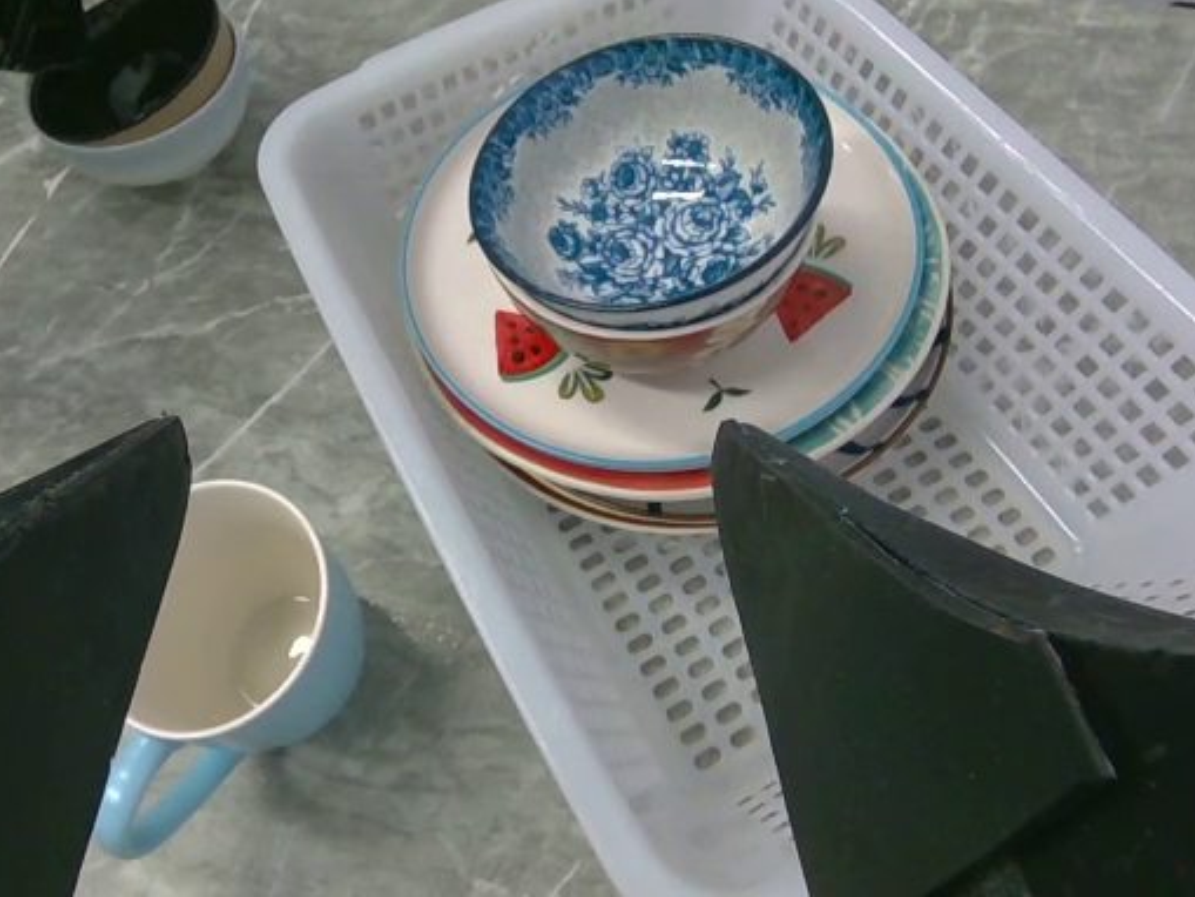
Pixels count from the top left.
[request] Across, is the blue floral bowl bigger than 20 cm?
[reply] Nope
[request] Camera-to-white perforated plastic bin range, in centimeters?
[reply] Approx. 36.4 cm
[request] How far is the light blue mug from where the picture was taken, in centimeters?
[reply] Approx. 38.0 cm
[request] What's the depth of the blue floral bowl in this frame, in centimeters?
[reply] Approx. 35.1 cm
